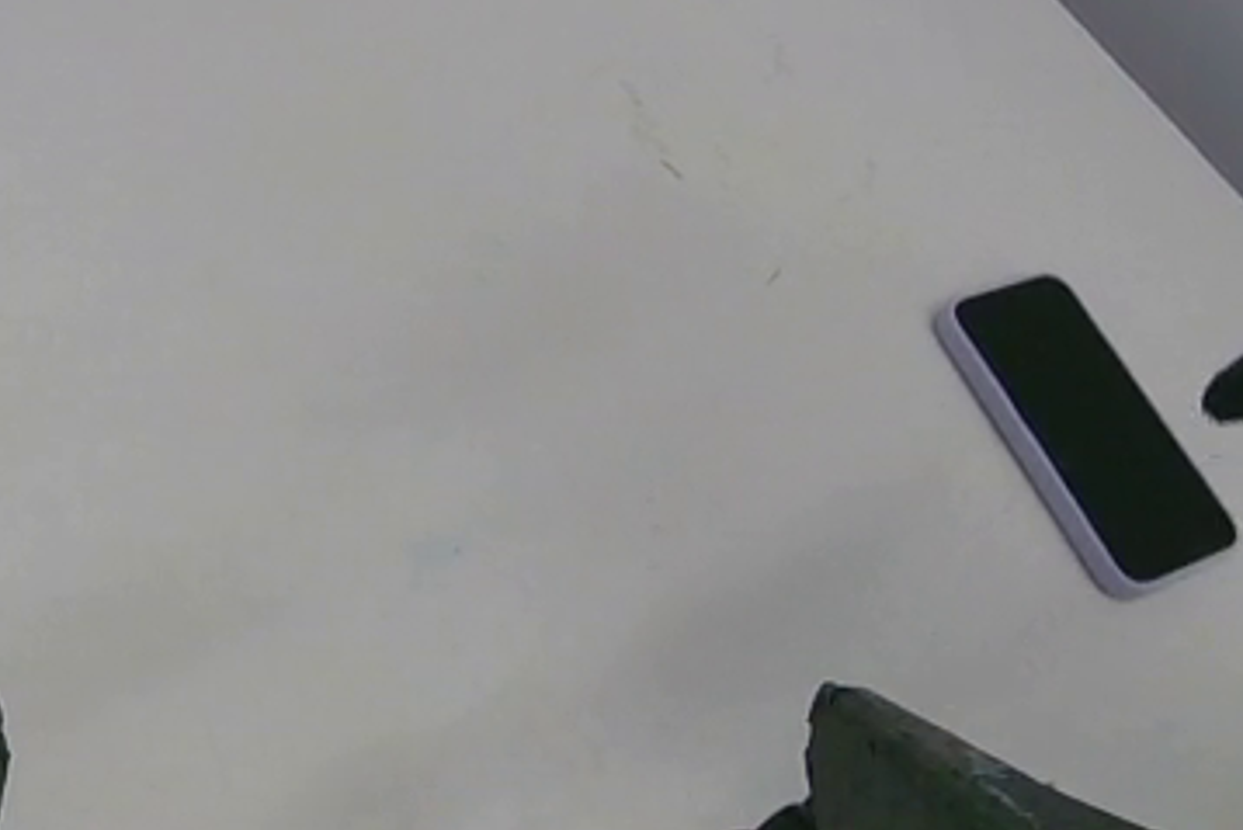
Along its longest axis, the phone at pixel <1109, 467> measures 5.8 inches.
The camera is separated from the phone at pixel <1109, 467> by 22.6 inches.
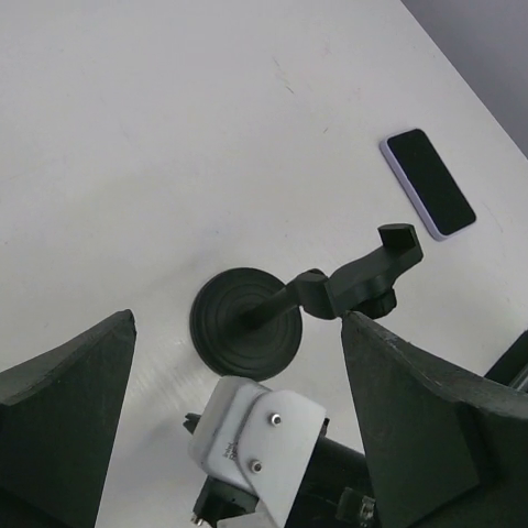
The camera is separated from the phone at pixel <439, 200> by 21.3 inches.
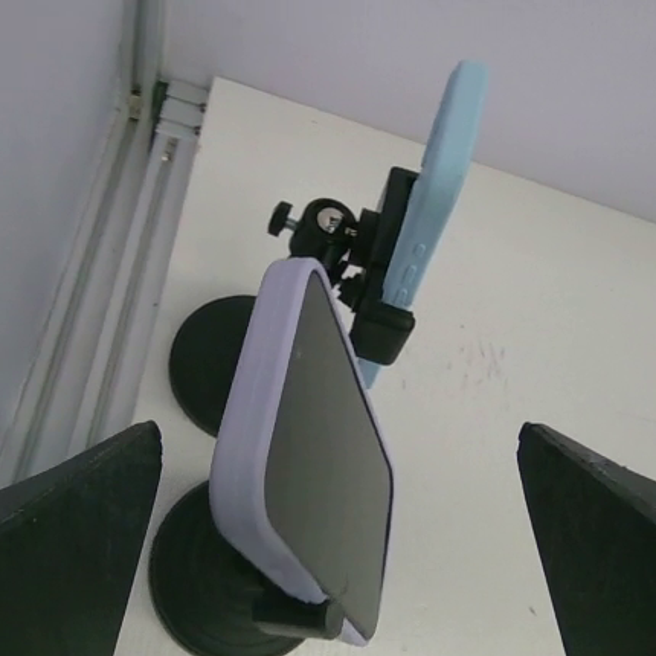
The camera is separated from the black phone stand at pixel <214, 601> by 13.3 inches.
